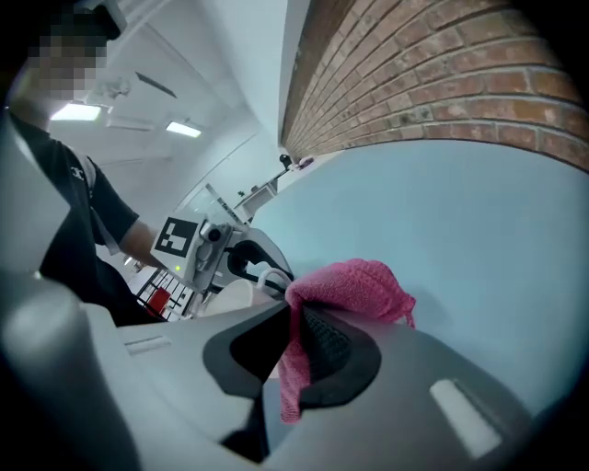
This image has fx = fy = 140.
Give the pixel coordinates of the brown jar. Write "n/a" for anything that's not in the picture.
n/a
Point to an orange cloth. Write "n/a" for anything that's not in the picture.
n/a
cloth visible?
Yes
